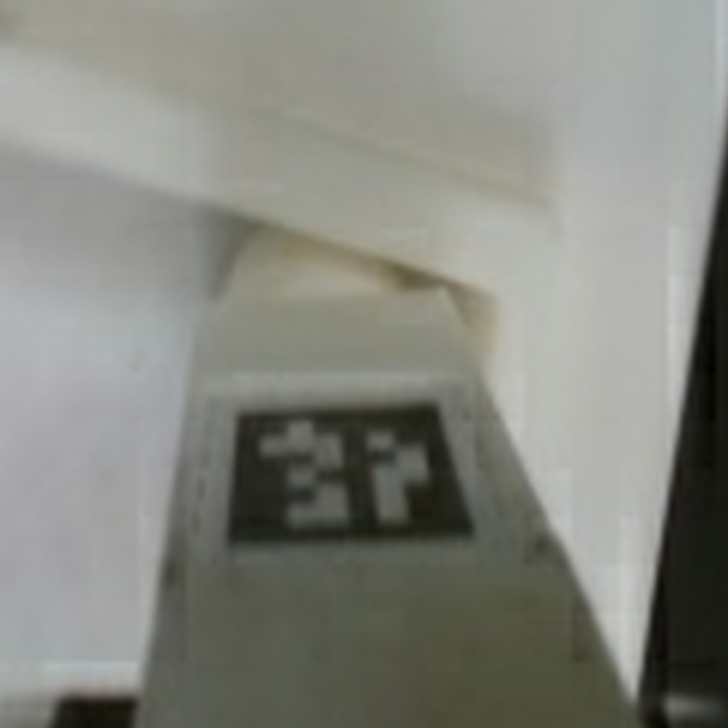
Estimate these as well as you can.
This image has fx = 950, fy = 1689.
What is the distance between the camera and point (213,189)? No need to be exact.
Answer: 12 cm
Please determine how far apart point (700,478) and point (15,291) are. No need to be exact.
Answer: 11 cm
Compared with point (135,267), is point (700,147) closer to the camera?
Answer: Yes
